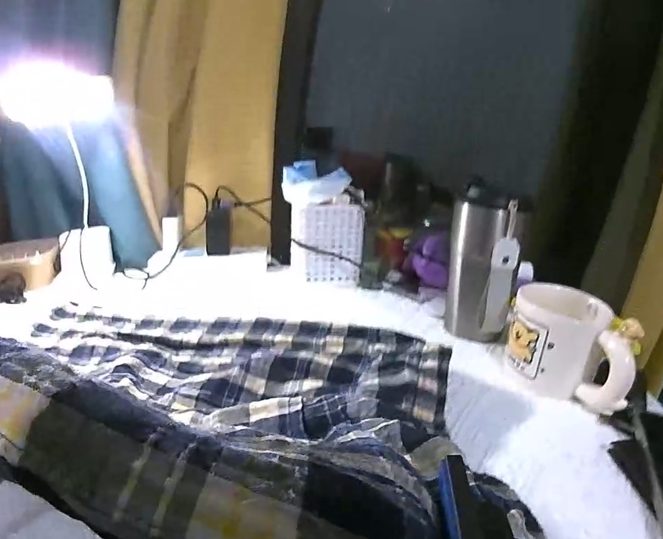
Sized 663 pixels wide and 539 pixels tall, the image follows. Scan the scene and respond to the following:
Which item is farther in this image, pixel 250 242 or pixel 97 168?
pixel 250 242

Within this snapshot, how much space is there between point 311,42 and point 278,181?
0.741 ft

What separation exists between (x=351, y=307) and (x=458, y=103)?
0.387m

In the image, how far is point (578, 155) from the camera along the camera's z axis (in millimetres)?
654

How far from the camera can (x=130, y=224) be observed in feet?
2.046

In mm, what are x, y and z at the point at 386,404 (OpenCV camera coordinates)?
(36, 91, 277)

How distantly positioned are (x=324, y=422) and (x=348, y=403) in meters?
0.023

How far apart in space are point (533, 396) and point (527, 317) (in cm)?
7.2

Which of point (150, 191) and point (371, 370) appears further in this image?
point (150, 191)

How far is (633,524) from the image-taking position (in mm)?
187

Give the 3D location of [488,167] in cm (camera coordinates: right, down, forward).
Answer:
(25.6, -18.2, 67.8)

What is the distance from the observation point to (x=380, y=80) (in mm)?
629

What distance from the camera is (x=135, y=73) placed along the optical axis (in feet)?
1.648

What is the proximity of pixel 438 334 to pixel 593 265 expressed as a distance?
1.361 feet

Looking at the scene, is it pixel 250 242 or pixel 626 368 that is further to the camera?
pixel 250 242

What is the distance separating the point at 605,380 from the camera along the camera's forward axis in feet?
1.014

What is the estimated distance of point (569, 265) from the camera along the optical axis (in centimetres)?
70.0

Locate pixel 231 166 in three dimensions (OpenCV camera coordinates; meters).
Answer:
(-0.155, -0.159, 0.628)

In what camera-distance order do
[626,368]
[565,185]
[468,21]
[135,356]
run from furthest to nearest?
[565,185]
[468,21]
[135,356]
[626,368]

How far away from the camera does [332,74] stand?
2.046ft

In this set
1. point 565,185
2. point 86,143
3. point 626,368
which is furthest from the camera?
point 565,185

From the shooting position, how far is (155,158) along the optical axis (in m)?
0.605

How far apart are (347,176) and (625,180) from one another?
482 millimetres
